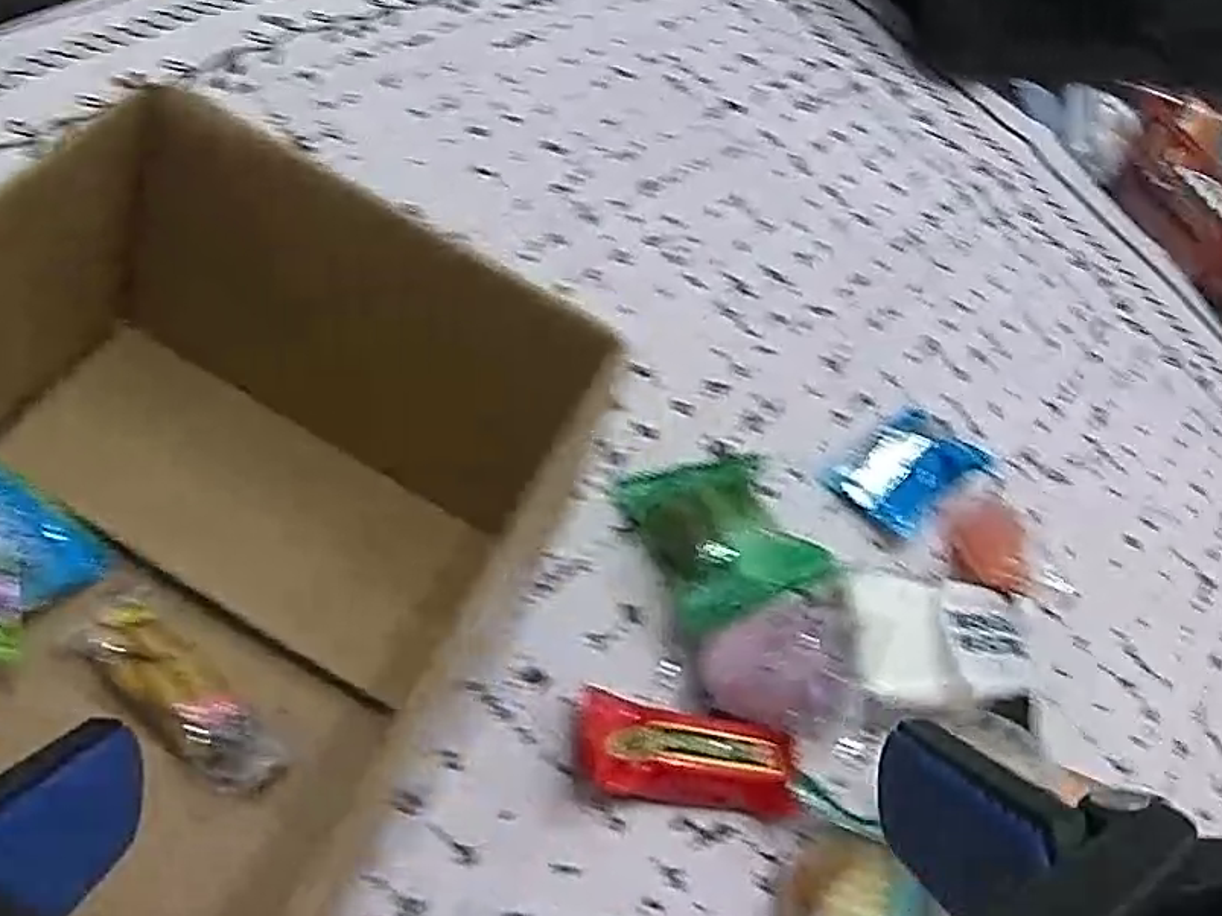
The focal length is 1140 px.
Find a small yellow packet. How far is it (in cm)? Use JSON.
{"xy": [169, 687], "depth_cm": 26.9}
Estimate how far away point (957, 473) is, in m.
0.410
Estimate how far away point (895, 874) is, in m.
0.286
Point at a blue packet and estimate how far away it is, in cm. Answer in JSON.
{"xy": [907, 473], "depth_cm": 40.1}
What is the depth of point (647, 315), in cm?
42.6
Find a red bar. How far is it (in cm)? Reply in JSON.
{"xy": [687, 747], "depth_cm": 30.1}
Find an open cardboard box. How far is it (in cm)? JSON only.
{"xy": [283, 238], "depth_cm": 29.6}
